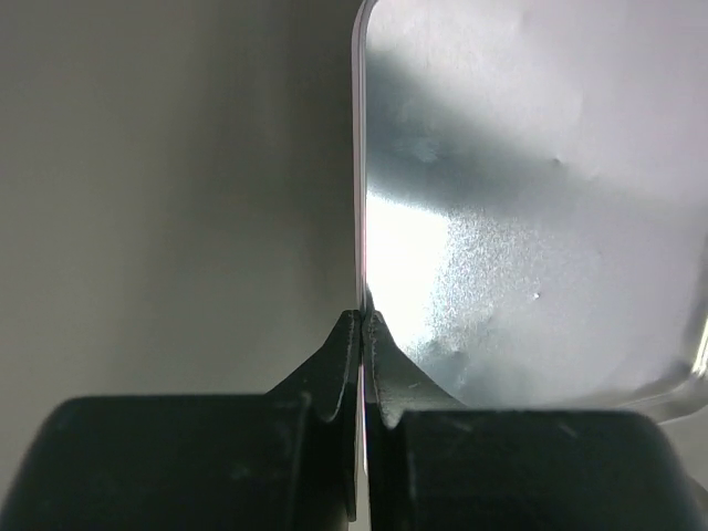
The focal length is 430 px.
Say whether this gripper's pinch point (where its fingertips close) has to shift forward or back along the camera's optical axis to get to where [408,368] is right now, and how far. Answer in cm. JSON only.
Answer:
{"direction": "back", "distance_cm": 5.7}

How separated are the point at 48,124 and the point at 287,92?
0.09 meters

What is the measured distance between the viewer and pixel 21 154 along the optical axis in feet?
0.51

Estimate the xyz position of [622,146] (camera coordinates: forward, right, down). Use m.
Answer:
(0.191, 0.117, -0.053)

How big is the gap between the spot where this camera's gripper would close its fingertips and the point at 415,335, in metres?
0.06

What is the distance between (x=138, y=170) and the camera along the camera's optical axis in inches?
6.42

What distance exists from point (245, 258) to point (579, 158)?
151 mm

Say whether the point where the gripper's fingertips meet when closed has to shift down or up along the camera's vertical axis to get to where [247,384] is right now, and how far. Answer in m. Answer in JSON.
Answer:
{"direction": "down", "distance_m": 0.037}

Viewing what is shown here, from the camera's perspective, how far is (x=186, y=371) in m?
0.20

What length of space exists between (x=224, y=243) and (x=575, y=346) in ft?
0.59

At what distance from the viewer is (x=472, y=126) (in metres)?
0.17

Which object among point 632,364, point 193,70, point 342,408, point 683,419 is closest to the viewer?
point 342,408

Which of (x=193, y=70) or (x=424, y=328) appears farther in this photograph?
(x=424, y=328)

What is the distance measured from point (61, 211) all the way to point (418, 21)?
5.98 inches

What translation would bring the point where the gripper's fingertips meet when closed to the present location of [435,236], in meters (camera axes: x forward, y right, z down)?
(0.035, 0.031, -0.032)

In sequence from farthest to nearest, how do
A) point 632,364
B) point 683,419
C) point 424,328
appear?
1. point 683,419
2. point 632,364
3. point 424,328

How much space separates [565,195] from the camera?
0.19m

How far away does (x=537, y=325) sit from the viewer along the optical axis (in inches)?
8.32

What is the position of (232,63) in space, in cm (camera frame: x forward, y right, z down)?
(15.6, -4.6, -7.3)

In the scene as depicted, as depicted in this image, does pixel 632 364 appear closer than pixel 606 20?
No

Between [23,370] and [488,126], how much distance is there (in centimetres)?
22.1

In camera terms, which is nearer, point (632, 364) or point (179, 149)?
point (179, 149)

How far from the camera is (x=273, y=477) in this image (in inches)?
1.23

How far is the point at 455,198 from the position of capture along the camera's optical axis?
0.18 meters

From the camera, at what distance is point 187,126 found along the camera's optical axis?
0.16 meters

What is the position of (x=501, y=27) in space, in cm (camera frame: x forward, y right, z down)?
(16.3, 5.4, -9.1)

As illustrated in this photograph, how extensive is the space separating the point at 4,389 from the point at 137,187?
0.11 m
